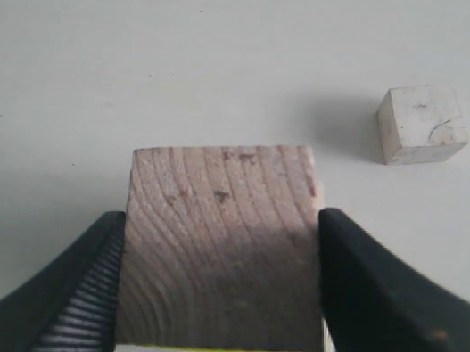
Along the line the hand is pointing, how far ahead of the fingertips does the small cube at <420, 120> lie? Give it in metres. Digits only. 0.151
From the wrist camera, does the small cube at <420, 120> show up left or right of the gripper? right
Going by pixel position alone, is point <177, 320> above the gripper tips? no
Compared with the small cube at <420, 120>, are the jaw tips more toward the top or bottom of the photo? bottom
